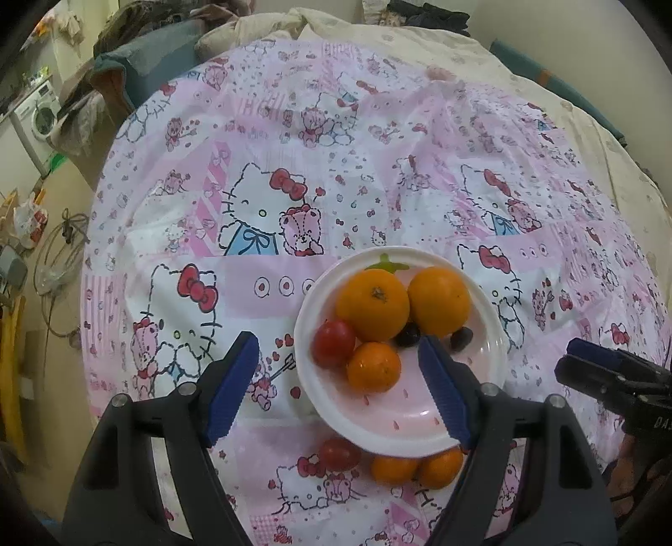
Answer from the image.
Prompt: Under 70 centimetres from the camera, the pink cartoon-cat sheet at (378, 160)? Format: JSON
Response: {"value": true}

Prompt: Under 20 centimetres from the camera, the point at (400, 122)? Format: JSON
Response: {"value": false}

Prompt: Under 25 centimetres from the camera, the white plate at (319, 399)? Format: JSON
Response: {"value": true}

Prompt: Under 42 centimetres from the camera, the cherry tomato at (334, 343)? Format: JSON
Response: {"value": true}

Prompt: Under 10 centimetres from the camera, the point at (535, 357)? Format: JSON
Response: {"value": false}

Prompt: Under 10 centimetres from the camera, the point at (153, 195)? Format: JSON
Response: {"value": false}

